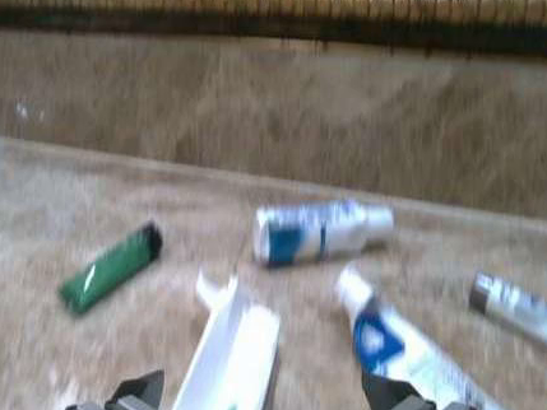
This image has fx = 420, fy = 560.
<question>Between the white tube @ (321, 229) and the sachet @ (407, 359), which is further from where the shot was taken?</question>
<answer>The white tube.</answer>
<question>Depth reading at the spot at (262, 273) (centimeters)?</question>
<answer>Around 39.8 cm.</answer>
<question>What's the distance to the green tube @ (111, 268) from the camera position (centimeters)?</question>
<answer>Around 36.6 cm.</answer>
